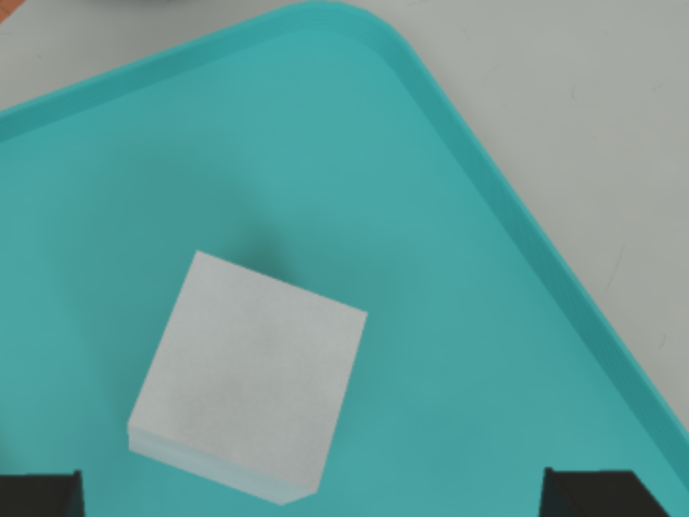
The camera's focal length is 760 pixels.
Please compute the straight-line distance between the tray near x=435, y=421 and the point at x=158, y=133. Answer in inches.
5.5

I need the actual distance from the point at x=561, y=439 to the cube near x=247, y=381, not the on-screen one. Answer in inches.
4.9

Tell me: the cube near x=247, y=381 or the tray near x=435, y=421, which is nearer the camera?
cube

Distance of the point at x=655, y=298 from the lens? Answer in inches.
11.8

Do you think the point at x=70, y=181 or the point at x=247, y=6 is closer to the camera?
point at x=70, y=181

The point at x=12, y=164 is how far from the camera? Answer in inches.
9.9

